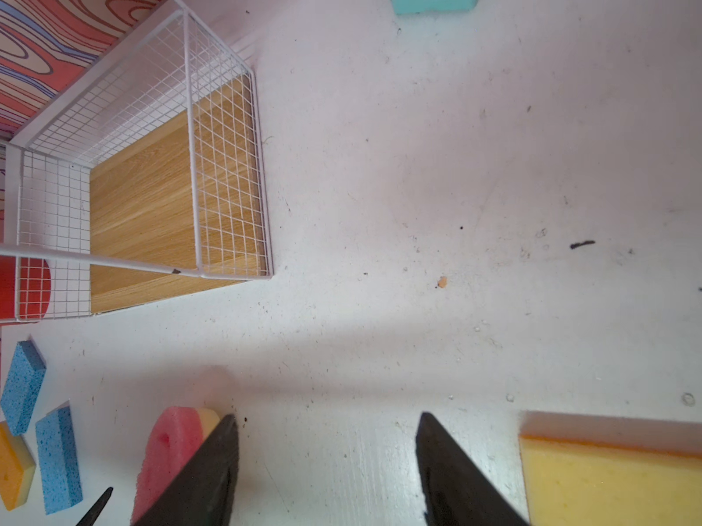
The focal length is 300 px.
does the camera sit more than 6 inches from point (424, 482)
no

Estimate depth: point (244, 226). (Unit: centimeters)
26.5 centimeters

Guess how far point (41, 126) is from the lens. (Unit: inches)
19.0 inches

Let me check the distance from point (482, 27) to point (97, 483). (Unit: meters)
0.612 meters

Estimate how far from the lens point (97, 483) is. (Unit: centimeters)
35.3 centimeters

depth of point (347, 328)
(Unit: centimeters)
23.6 centimeters

